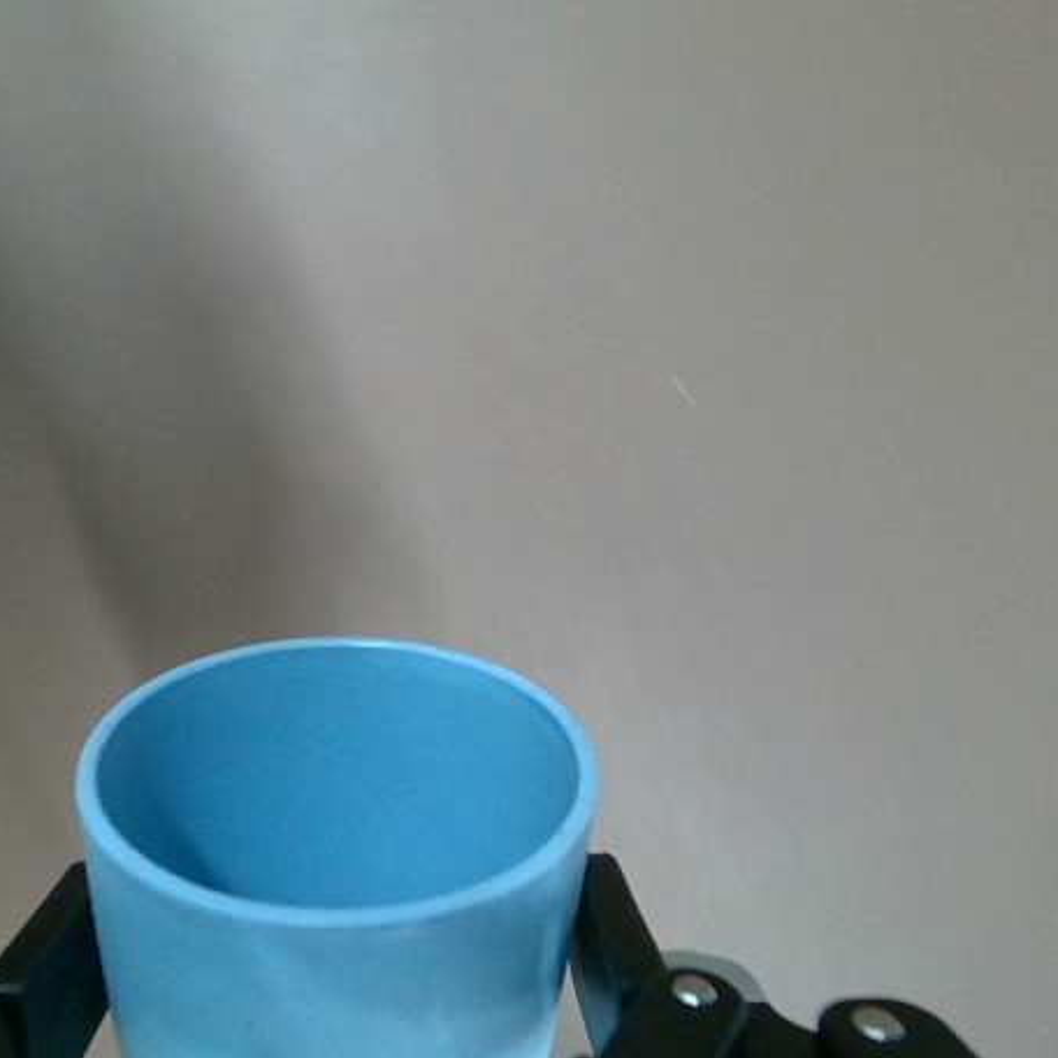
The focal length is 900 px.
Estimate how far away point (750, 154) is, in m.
0.321
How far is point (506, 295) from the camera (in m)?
0.324
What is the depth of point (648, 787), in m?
0.326
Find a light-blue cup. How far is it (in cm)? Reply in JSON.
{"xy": [339, 824], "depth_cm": 17.9}
